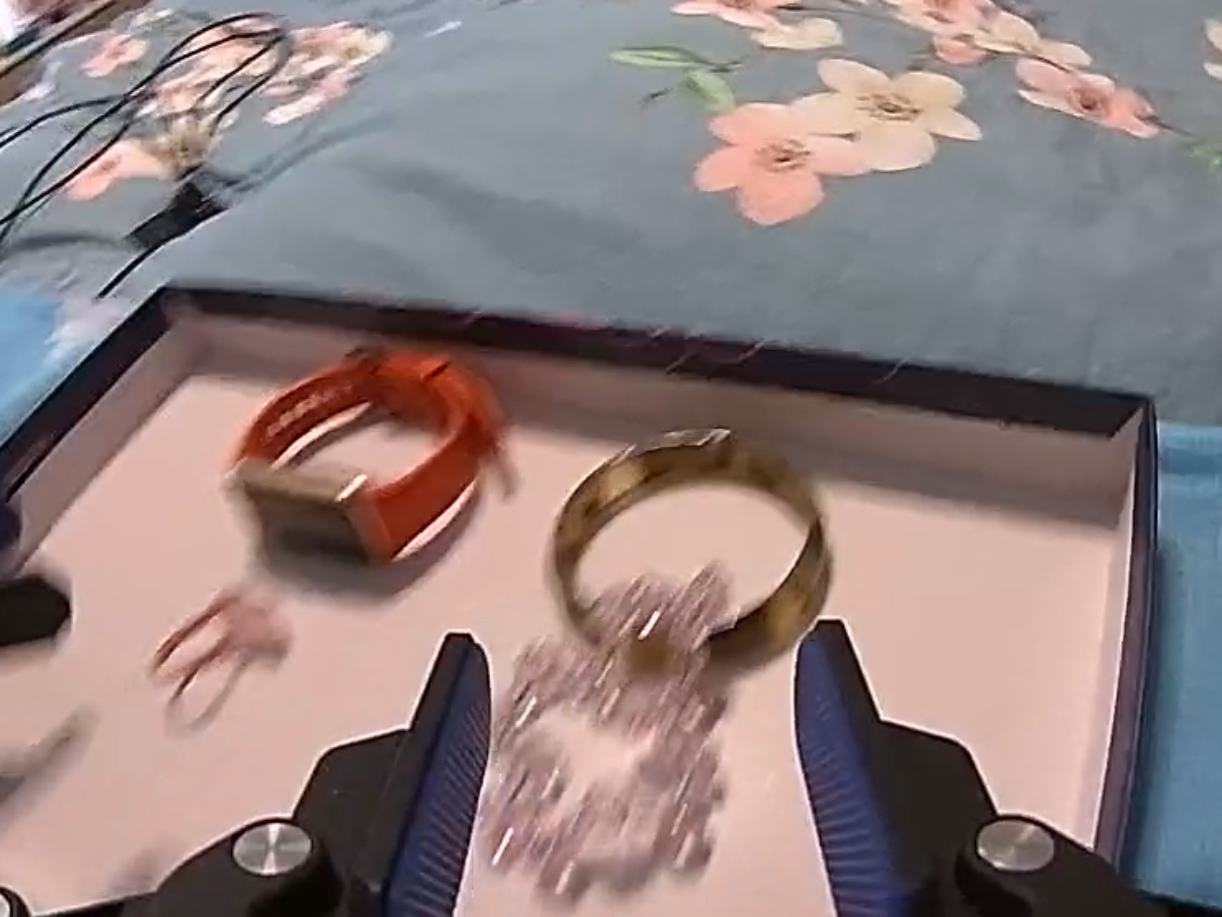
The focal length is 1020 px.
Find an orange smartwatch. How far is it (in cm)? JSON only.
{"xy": [315, 508], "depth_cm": 23.3}
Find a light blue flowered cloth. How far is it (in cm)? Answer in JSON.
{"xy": [1057, 40], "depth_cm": 60.0}
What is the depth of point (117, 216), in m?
0.68
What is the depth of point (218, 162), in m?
0.72
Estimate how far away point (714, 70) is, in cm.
51.2
